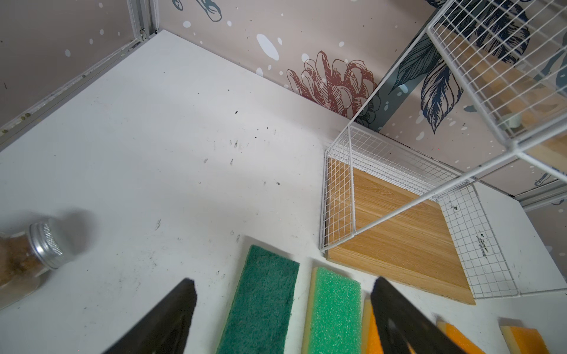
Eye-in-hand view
### Which direction, right or left in the image, do you nudge the dark green sponge at x=255, y=332 to move it nearer the metal cap at x=50, y=242?
Left

### For someone opposite the camera, to bring the light green sponge at x=333, y=325 closer to the metal cap at x=50, y=242, should I say move it to your left or right?
Right

### If a banner gradually covered the image from the top down, which of the light green sponge at x=333, y=325 or the metal cap at x=50, y=242 would be hidden first?
The metal cap

